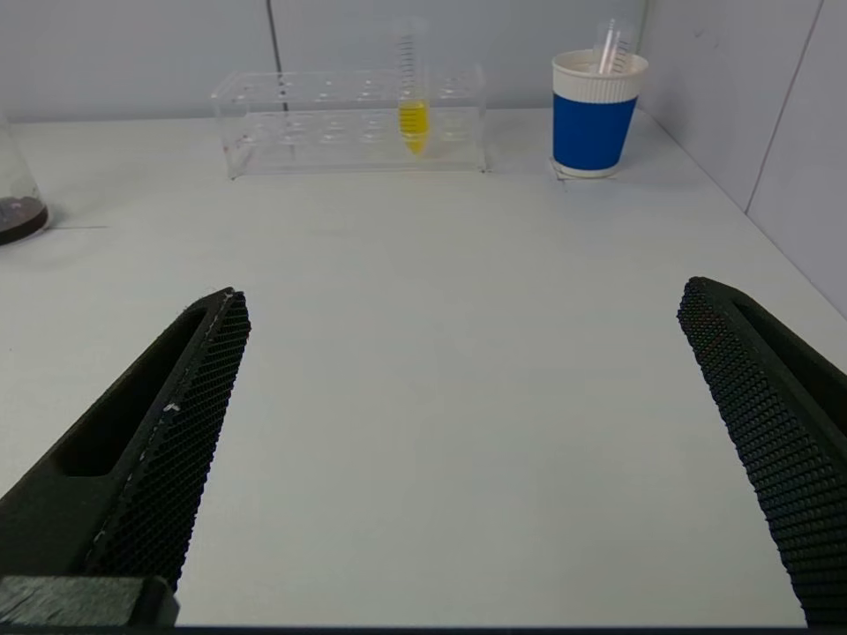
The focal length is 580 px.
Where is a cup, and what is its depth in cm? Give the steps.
Position in the image: (594, 98)
Edge pixels: (599, 74), (599, 176)
Span in pixels = 176 - 74 = 102 px
Real span: about 8.5 cm
Distance = focal length * real span / span in pixels = 580 * 8.5 / 102 = 48.3 cm
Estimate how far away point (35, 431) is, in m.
0.28
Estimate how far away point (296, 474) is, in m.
0.26
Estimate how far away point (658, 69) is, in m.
0.60
